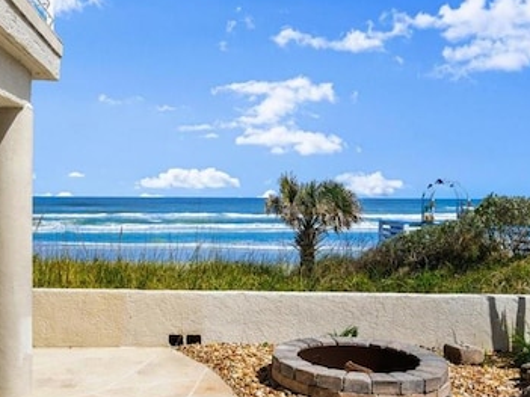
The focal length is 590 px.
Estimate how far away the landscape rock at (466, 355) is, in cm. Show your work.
Opposite edges: (443, 353), (484, 355)
True size ≈ 40.2 cm
Size in pixels = √((484 − 443)² + (355 − 353)²) = 41 px
Depth = focal length × true size / size in pixels = 590 × 40.2 / 41 = 578.5 cm
